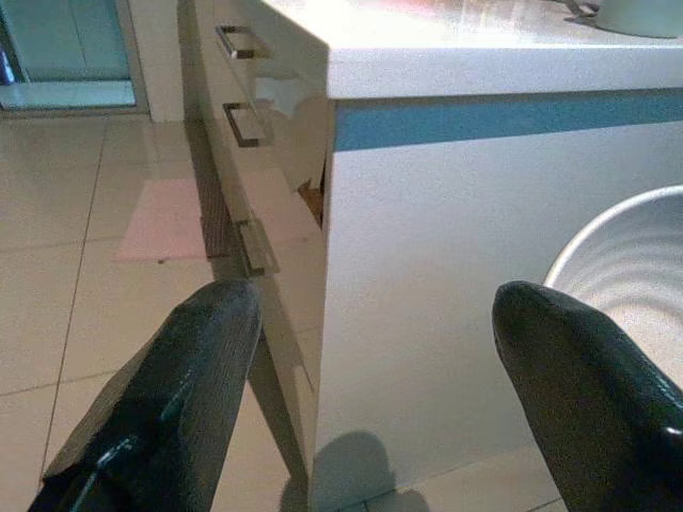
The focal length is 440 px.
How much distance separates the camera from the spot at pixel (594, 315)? 0.078m
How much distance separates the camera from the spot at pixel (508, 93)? 0.352m
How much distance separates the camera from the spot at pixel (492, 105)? 0.370m
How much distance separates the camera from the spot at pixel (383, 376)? 0.570m
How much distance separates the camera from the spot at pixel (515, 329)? 0.095m
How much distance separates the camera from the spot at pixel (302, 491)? 0.821m
